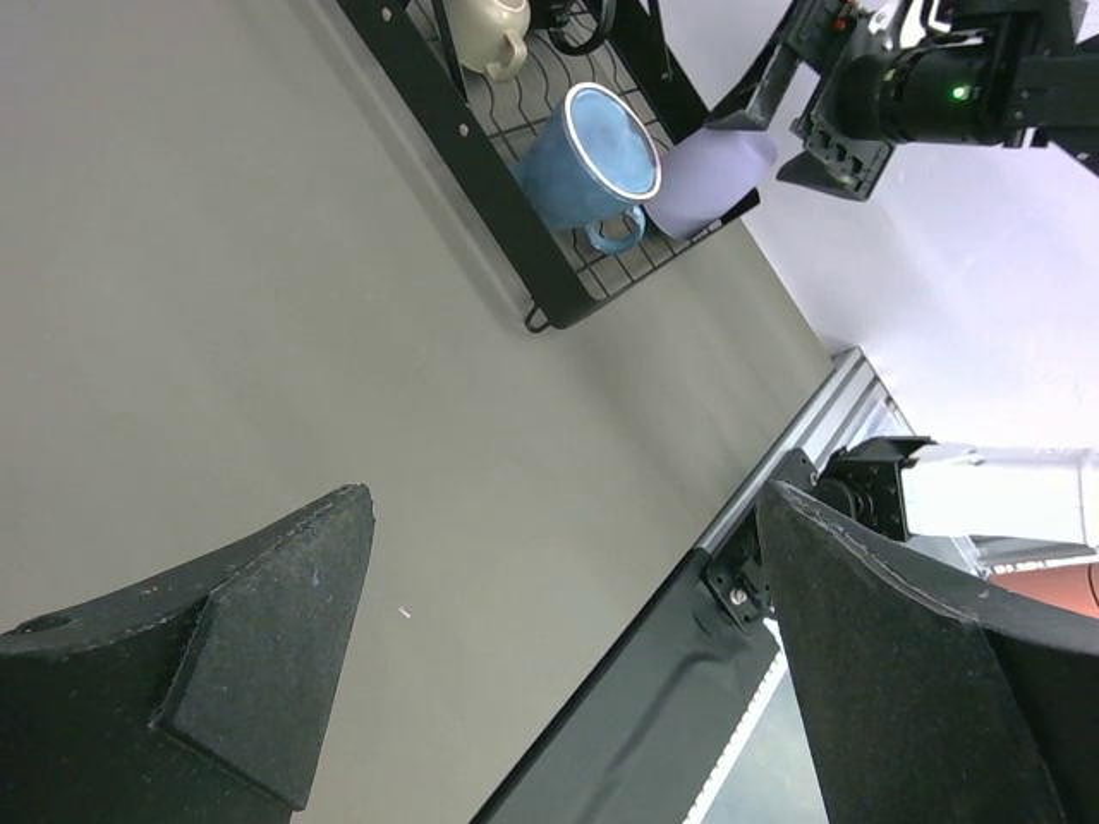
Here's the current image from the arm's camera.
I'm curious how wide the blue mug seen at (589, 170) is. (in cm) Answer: Something like 8.7 cm.
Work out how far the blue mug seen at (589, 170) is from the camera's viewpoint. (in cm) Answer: Looks like 45.9 cm.
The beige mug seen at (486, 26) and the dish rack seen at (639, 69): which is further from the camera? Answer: My answer is the dish rack.
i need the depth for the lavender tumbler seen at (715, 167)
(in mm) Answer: 561 mm.
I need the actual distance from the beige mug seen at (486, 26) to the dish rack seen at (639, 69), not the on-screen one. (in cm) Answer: 21.8 cm
